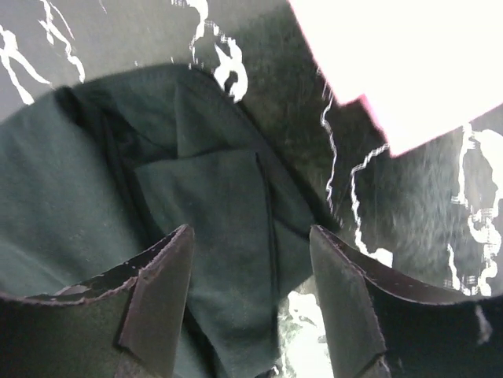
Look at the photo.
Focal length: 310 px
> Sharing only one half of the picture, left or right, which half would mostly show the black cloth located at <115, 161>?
left
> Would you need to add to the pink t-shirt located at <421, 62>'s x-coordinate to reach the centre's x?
no
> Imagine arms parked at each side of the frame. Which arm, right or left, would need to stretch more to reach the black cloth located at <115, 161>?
right
